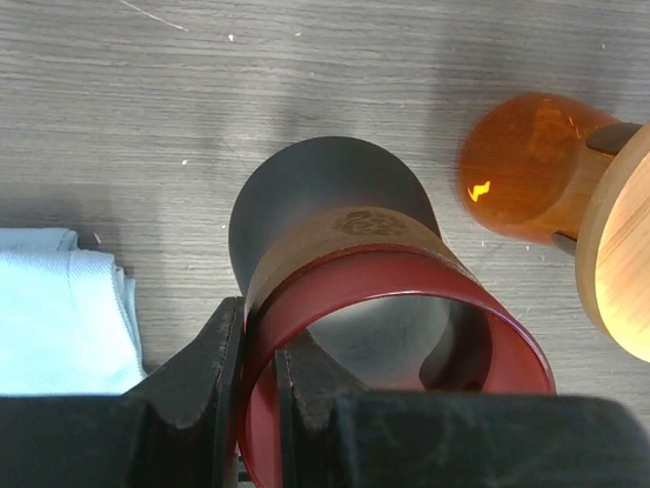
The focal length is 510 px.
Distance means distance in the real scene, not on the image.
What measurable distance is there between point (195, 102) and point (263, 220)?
14.6 centimetres

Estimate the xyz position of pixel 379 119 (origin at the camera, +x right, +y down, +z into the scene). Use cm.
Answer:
(3.1, -7.4, 30.9)

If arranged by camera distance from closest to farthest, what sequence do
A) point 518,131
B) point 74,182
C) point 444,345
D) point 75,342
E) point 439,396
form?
1. point 439,396
2. point 444,345
3. point 75,342
4. point 74,182
5. point 518,131

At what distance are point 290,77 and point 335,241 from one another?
191mm

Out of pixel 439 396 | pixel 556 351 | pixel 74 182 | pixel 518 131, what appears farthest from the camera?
pixel 556 351

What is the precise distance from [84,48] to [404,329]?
0.720 feet

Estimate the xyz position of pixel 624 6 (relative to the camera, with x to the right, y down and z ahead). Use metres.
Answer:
(0.175, -0.140, 0.324)

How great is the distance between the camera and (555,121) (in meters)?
0.28

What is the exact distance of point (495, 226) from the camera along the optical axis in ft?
1.05

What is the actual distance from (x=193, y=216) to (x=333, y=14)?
0.14 m

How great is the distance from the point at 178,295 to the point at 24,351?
0.10 metres

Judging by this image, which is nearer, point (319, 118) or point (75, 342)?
point (75, 342)

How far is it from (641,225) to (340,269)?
0.14 metres

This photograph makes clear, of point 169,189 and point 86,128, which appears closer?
point 86,128

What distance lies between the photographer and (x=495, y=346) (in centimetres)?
13.8

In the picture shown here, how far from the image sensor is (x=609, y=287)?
0.21m

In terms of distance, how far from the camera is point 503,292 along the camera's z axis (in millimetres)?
375

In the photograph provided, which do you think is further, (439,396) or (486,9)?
(486,9)

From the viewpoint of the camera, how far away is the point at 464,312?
0.489ft

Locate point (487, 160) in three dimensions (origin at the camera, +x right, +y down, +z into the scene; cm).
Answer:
(9.3, -4.8, 30.9)

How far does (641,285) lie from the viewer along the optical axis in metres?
0.21

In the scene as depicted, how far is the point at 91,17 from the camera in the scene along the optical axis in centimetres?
25.0

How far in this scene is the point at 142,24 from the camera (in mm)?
258
